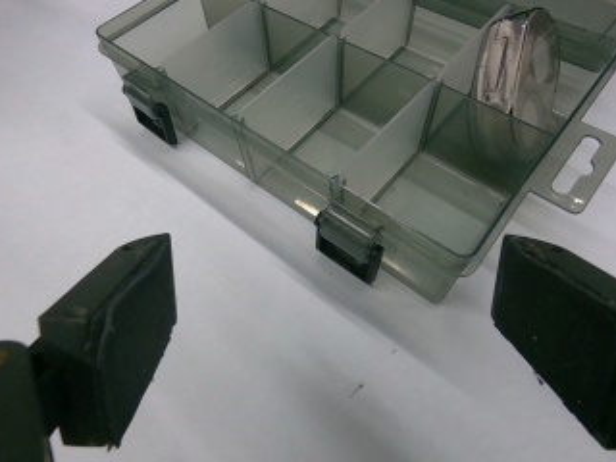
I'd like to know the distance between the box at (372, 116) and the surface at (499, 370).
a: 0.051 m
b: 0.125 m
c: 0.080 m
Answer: b
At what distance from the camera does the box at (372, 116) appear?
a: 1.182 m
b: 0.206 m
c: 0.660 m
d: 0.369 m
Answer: b
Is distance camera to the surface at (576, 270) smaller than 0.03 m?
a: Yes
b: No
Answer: b
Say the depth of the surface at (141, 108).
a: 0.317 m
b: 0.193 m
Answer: b
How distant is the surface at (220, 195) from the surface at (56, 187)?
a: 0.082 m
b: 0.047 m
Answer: a
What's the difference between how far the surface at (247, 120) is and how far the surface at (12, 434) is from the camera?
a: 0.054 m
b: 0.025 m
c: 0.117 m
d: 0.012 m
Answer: c
